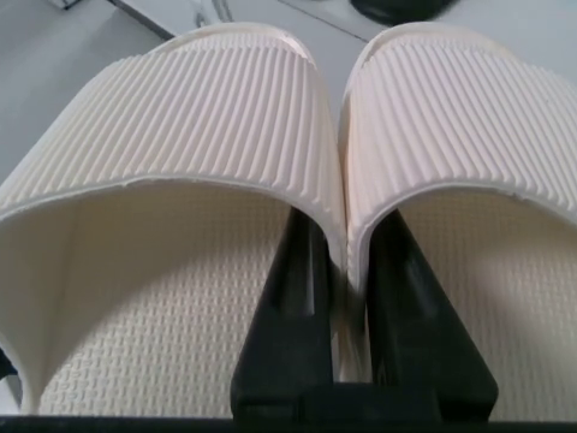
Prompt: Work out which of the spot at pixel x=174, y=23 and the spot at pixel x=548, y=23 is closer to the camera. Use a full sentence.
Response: In the depth comparison of the spot at pixel x=174, y=23 and the spot at pixel x=548, y=23, the closer one is the spot at pixel x=548, y=23.

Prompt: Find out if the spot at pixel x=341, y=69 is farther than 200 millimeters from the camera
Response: Yes.

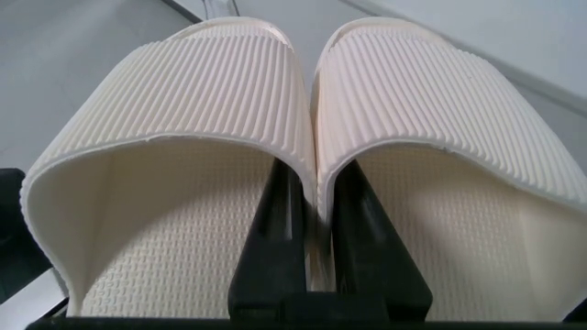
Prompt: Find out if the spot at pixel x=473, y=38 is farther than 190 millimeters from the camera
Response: Yes.

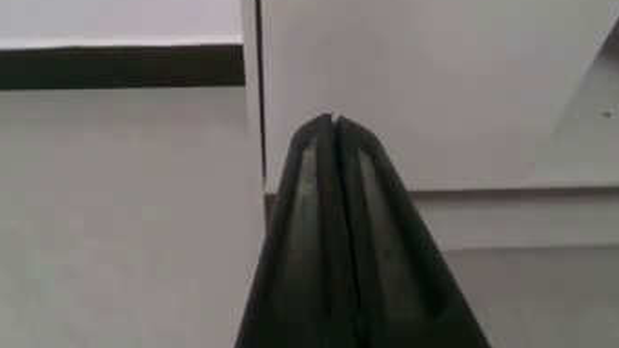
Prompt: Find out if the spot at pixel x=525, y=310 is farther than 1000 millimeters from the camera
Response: No.

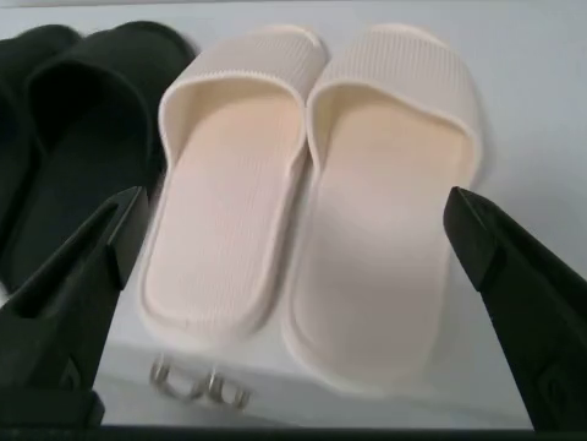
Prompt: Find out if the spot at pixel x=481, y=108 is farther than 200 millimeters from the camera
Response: Yes.

